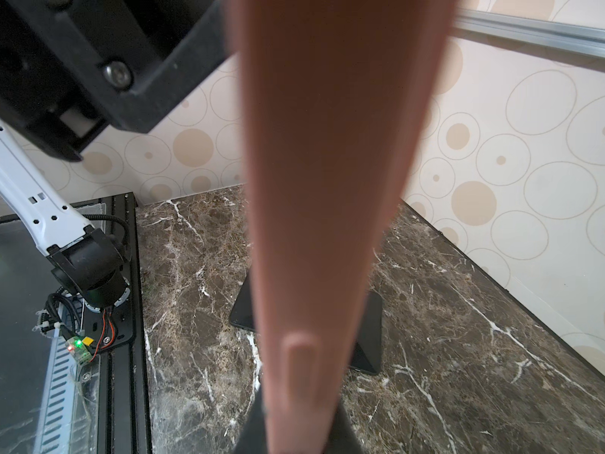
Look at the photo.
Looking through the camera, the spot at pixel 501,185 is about 0.58 meters away.
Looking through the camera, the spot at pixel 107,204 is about 0.64 meters away.
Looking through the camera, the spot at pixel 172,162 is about 0.68 meters away.
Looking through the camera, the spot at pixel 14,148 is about 0.32 meters away.
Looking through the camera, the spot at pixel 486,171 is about 0.60 meters away.
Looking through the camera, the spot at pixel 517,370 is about 0.46 meters away.
